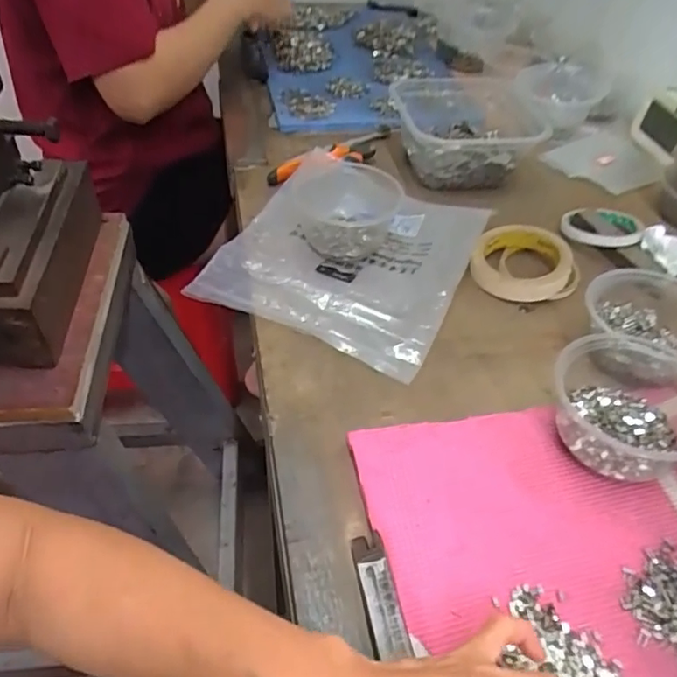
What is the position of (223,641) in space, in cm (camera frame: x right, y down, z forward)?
(-5.7, 15.1, 28.3)

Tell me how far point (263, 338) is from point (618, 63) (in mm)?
664

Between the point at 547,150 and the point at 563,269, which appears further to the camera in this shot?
the point at 547,150

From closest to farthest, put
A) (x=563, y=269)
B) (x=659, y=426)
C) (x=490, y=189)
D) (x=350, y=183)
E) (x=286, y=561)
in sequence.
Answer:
(x=286, y=561) → (x=659, y=426) → (x=563, y=269) → (x=350, y=183) → (x=490, y=189)

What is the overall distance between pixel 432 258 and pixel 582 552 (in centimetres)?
31.4

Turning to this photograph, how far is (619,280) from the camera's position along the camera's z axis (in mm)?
506

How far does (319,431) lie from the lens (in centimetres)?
44.6

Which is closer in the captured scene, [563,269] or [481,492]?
[481,492]

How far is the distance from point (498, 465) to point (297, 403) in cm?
16.2

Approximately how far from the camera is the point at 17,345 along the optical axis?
491mm

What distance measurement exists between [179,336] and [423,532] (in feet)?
1.80

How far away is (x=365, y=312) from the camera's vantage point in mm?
540

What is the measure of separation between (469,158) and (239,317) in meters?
0.68

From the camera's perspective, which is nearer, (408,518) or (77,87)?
(408,518)

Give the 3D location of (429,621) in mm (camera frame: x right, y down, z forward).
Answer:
(55, 173, 348)

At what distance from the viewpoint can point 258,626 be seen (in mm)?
292

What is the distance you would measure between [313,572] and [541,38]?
1.01 m

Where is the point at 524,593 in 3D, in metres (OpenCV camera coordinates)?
(0.117, 0.160, 0.358)

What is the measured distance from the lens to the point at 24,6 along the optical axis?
711mm

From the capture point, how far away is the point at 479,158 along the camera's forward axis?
0.67 m

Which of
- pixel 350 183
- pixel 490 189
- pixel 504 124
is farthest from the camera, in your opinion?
pixel 504 124

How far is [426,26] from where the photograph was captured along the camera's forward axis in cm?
104.0

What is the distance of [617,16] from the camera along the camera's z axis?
0.78m
